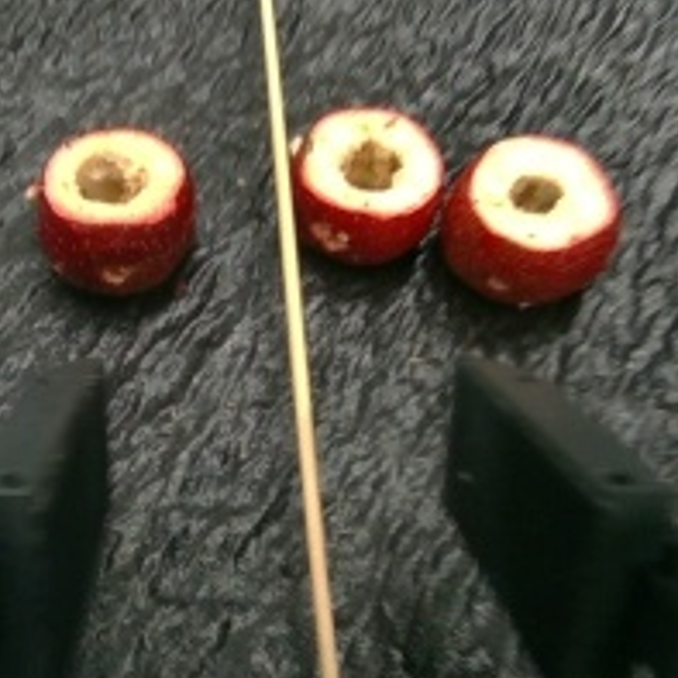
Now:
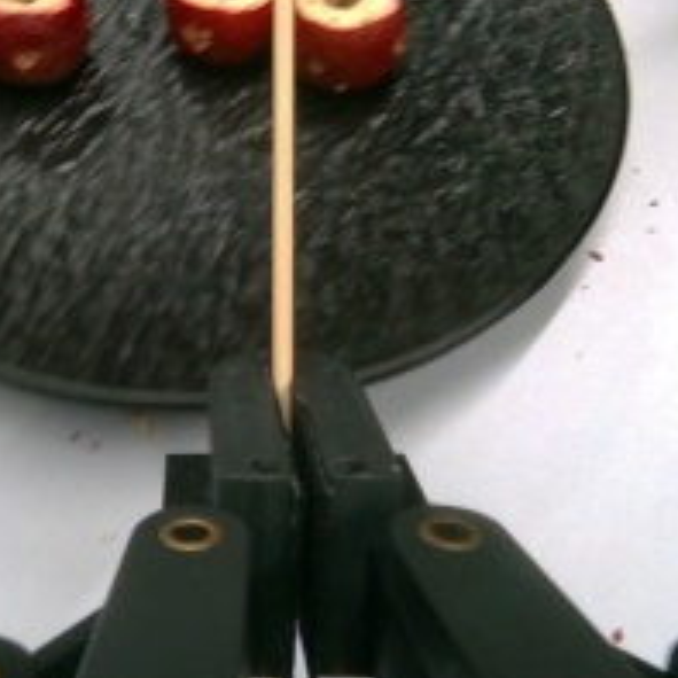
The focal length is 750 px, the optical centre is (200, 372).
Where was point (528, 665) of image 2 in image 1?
on the gripper
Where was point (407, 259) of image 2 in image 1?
hidden
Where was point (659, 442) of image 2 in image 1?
out of view
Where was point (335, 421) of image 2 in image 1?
on the gripper
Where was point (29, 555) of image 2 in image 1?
out of view
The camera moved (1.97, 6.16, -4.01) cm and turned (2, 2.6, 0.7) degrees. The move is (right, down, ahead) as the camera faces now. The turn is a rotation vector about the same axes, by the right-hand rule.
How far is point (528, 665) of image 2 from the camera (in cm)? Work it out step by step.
In image 1: it moves with the camera, so can't triangulate
Depth by eye ≈ 5.4 cm
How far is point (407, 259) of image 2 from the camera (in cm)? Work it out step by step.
In image 1: hidden, so can't triangulate
Depth by eye ≈ 15.9 cm
